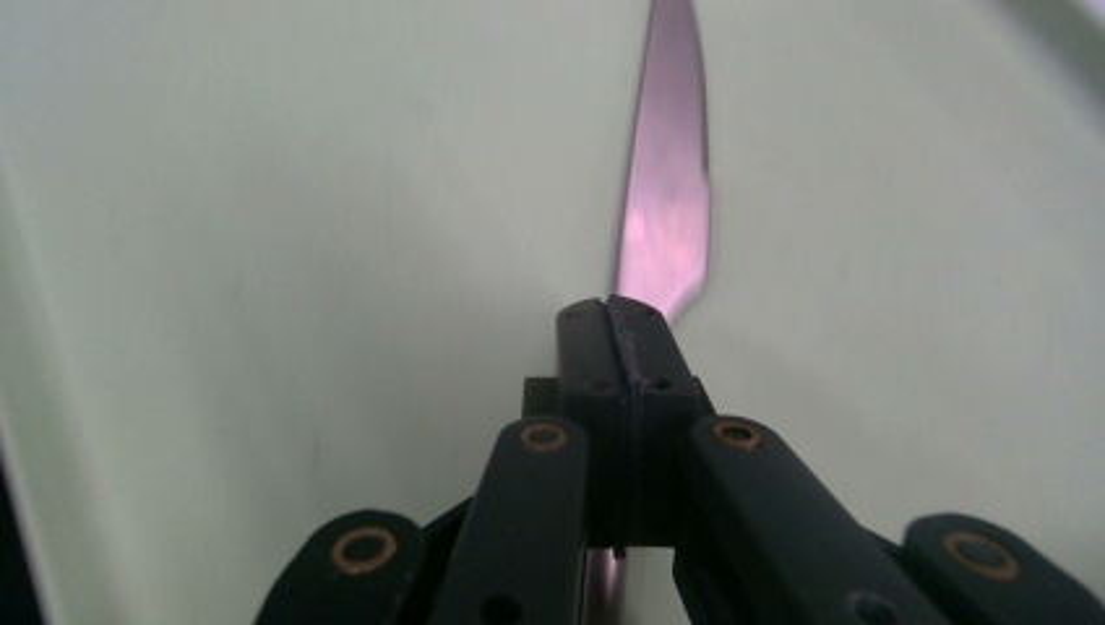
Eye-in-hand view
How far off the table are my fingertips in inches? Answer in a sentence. The tips are 0.9 inches up.
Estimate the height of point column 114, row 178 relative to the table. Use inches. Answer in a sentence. Its height is 0.0 inches.
